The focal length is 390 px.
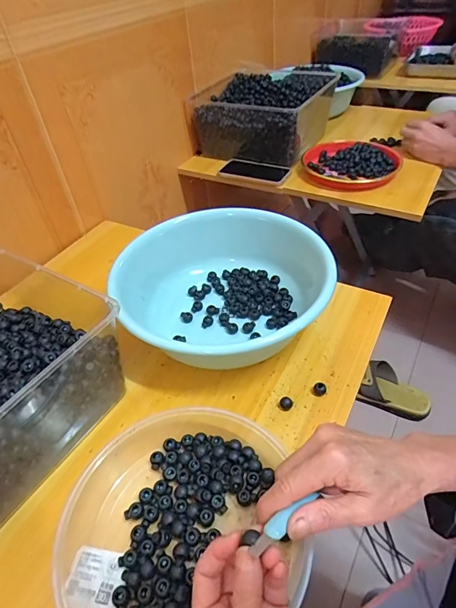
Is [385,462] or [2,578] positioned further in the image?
[2,578]

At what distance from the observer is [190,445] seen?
1.409 ft

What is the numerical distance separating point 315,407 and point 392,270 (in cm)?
95.8

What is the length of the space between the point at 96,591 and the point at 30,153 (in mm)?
625

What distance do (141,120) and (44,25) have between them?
24.8 centimetres

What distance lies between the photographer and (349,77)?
1.09 metres

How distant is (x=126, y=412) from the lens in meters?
0.48

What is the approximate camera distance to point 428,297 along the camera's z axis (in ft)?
4.10

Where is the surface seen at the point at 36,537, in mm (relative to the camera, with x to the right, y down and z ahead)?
(-196, 239, 395)

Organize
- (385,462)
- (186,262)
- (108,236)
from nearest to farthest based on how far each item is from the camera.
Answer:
(385,462)
(186,262)
(108,236)

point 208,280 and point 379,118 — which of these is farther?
point 379,118

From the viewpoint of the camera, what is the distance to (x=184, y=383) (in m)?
0.50

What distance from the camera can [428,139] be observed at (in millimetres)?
867

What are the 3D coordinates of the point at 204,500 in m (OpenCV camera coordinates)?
(-0.023, 0.196, 0.385)

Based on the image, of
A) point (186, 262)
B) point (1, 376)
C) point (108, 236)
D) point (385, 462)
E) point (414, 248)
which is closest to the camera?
point (385, 462)

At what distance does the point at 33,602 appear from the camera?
0.36 m

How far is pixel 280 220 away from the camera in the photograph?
61.0 centimetres

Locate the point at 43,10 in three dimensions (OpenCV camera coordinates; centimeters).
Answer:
(-28.0, -44.6, 58.7)

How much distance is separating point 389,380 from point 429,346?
0.20 meters

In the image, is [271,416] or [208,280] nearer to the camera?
[271,416]

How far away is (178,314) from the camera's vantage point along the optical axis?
0.59m

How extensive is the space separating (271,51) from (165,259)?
90.3 cm

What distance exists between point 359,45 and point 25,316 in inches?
51.51
